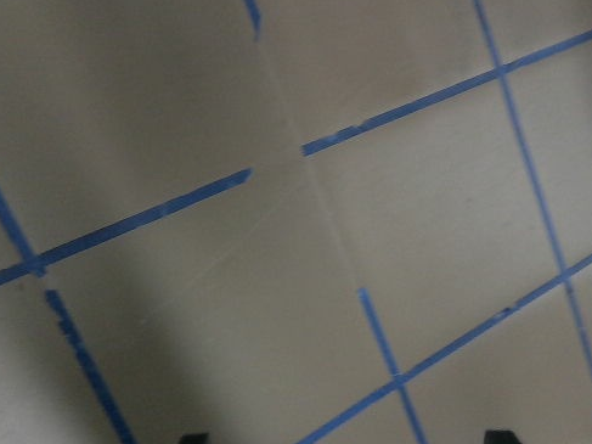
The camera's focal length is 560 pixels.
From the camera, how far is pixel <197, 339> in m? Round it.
0.46 m
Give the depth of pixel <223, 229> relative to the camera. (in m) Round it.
0.47 m
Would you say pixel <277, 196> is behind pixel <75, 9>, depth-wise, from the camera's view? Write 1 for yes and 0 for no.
1
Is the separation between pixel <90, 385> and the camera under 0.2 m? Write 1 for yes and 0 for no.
0
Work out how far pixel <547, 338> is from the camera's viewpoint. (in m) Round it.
0.63 m
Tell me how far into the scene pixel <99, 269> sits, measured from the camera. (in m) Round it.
0.43 m
